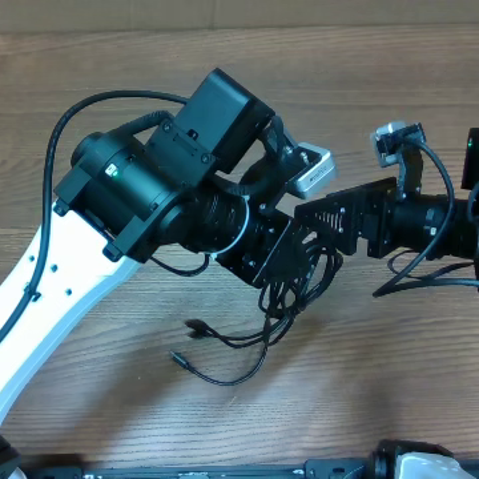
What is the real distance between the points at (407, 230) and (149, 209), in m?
0.341
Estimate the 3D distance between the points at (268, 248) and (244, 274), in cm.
3.0
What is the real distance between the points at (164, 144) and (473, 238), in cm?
27.7
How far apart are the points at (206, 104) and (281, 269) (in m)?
0.201
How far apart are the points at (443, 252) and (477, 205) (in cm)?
5.4
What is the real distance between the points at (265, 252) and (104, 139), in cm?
17.3
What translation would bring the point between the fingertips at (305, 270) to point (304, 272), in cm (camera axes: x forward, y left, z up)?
-0.7, 0.3, -0.1
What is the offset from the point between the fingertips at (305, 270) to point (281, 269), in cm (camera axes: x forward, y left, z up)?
-2.0, 2.7, 0.2
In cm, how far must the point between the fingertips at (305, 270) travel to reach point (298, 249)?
3.8
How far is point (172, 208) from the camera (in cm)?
38.9
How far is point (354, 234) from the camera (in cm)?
61.4
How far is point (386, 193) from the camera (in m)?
0.609
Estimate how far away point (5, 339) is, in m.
0.386
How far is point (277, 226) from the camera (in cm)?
49.4
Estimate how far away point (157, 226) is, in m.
0.391
